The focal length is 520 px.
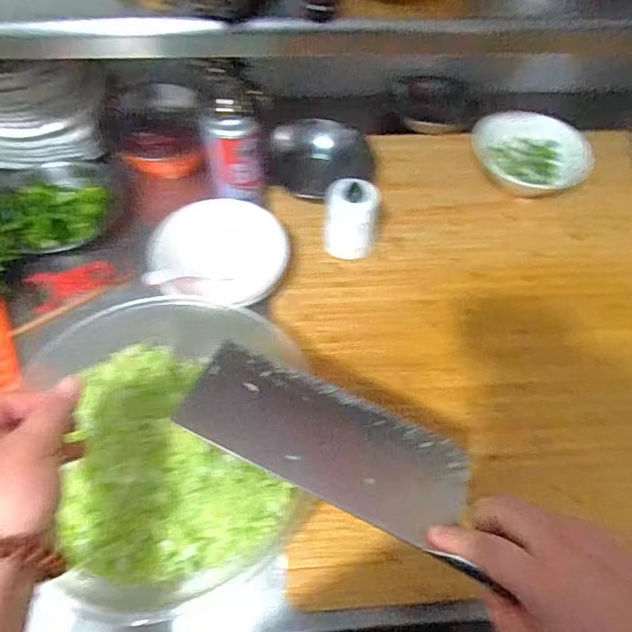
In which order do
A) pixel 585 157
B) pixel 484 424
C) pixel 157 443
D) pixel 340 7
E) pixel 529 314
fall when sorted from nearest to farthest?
pixel 157 443 → pixel 340 7 → pixel 484 424 → pixel 529 314 → pixel 585 157

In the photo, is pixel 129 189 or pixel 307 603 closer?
pixel 307 603

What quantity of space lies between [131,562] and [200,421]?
0.185 meters

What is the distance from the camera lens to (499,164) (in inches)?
29.22

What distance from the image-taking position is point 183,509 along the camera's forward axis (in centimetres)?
46.8

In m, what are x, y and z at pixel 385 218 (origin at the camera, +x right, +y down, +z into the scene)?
(0.098, -0.138, 0.728)

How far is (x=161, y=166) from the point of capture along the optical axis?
771 millimetres

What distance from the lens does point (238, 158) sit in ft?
2.061

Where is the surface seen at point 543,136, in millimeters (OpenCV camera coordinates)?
(329, -261, 747)

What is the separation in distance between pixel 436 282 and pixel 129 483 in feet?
1.418

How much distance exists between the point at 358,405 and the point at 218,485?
15.2 centimetres

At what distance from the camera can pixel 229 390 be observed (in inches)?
15.75

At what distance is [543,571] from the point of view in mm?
305

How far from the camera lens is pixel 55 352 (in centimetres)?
59.1

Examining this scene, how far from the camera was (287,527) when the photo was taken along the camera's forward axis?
19.19 inches

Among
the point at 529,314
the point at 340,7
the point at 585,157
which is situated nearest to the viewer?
the point at 340,7

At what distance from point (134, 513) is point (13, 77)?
1.893 feet

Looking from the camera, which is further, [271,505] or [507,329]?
[507,329]

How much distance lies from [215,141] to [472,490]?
48.6 centimetres

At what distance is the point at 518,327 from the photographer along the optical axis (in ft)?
2.095

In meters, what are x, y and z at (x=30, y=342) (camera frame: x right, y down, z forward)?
(-0.348, 0.032, 0.628)

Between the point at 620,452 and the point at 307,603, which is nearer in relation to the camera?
the point at 307,603

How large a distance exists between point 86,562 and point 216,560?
114 mm
